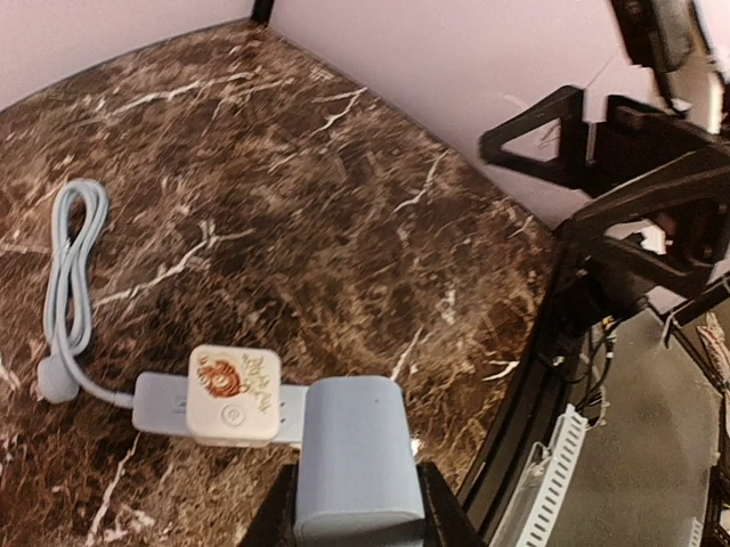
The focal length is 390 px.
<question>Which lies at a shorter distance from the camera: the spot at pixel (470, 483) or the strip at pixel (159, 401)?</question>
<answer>The strip at pixel (159, 401).</answer>
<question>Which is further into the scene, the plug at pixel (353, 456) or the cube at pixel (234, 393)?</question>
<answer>The cube.</answer>
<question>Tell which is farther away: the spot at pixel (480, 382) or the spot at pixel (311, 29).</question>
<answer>The spot at pixel (311, 29).</answer>
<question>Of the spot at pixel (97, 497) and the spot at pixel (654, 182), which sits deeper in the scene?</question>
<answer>The spot at pixel (97, 497).</answer>
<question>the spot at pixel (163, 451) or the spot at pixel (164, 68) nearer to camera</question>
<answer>The spot at pixel (163, 451).</answer>
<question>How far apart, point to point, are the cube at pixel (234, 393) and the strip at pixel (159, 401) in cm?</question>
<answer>About 7.9 centimeters.</answer>
